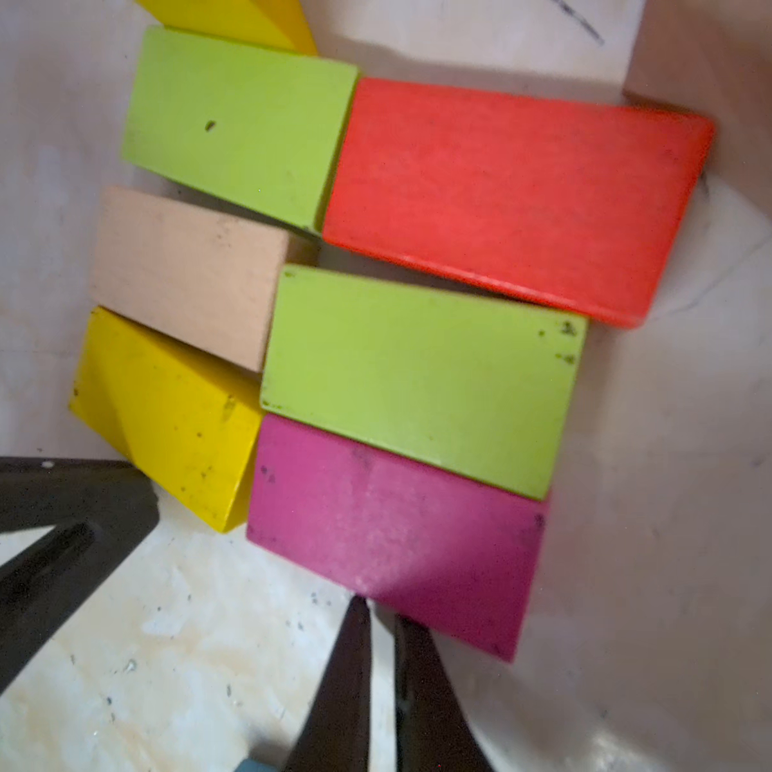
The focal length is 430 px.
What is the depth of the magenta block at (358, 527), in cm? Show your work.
Real size ≈ 5.9 cm
Opposite edges: (252, 494), (531, 582)
Size in the image = sqrt((531 - 252)^2 + (582 - 494)^2) = 293 px
Depth = focal length * real size / size in the image = 430 * 5.9 / 293 = 8.7 cm
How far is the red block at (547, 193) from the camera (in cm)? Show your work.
Real size ≈ 5.8 cm
Opposite edges: (343, 145), (678, 225)
Size in the image = sqrt((678 - 343)^2 + (225 - 145)^2) = 344 px
Depth = focal length * real size / size in the image = 430 * 5.8 / 344 = 7.2 cm
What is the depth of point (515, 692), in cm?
9.1
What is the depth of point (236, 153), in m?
0.094
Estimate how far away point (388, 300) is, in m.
0.082
